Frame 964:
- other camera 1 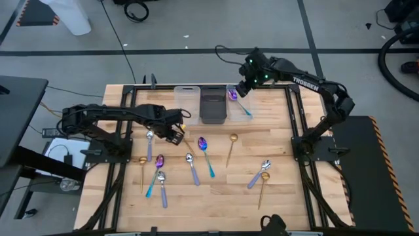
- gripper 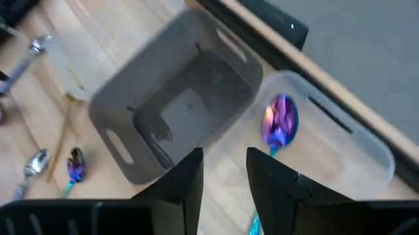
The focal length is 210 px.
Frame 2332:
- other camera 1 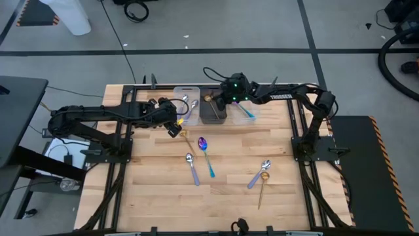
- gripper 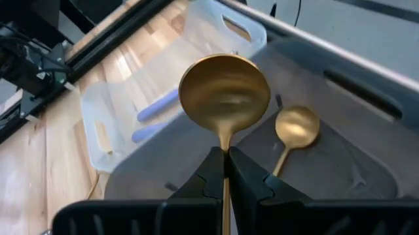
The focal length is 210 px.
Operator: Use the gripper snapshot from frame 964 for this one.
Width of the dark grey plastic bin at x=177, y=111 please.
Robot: 7.9 in
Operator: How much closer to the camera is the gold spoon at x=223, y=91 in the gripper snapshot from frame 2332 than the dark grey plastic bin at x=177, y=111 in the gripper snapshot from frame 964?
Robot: 8.7 in
